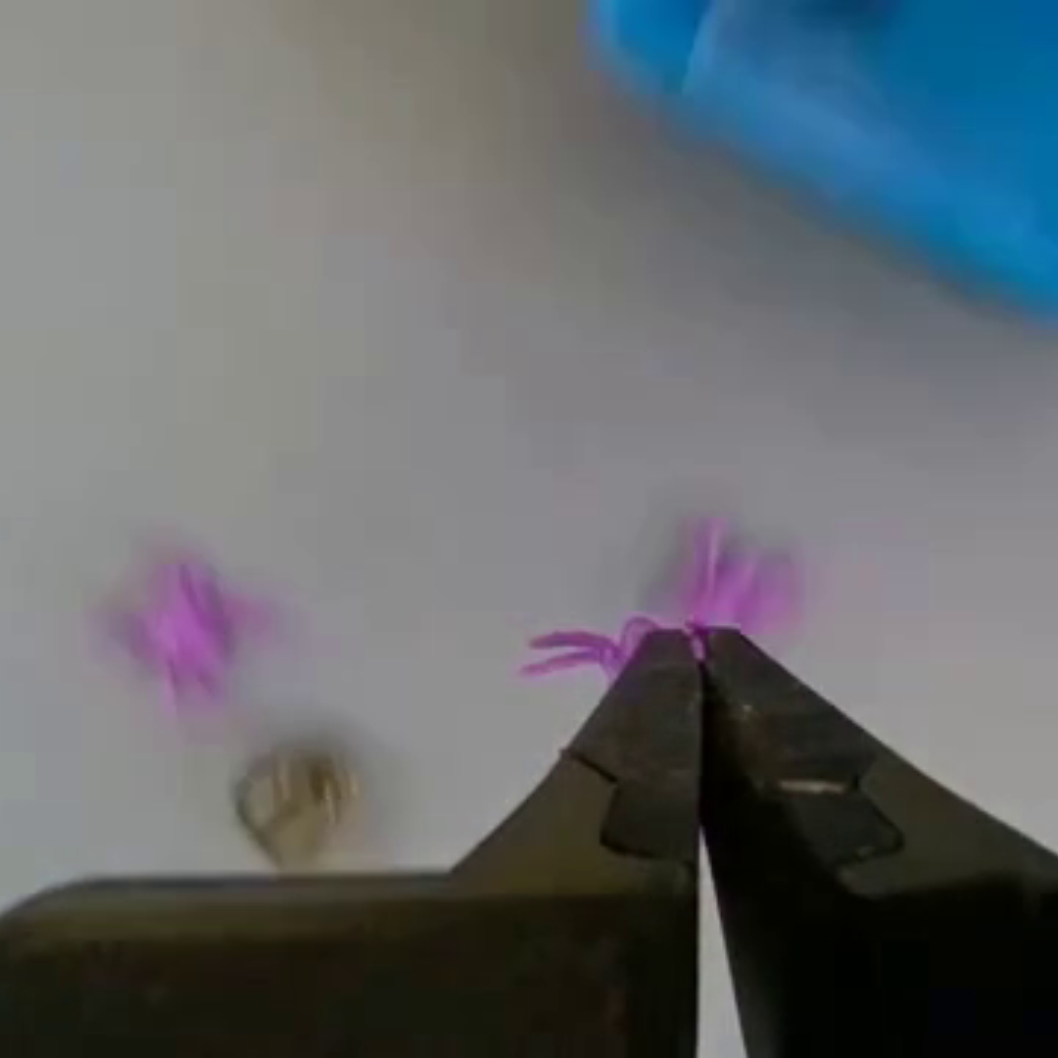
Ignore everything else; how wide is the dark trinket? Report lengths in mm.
21
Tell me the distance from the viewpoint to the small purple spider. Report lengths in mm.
181
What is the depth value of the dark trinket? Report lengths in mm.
180
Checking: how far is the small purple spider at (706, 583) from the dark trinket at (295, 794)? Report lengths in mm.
87
